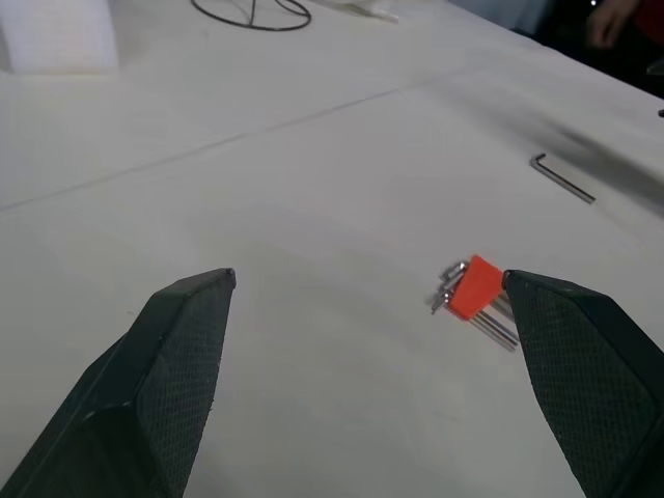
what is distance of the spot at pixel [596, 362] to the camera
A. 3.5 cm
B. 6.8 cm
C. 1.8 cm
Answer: B
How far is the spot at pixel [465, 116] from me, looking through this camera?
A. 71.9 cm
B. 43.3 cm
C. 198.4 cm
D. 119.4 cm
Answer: B
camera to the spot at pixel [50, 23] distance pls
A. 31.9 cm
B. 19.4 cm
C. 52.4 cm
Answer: A
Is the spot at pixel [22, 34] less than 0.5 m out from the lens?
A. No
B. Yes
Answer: B
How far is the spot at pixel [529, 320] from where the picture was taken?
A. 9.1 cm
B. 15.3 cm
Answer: A
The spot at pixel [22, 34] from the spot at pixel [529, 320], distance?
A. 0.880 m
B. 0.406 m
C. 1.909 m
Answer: B
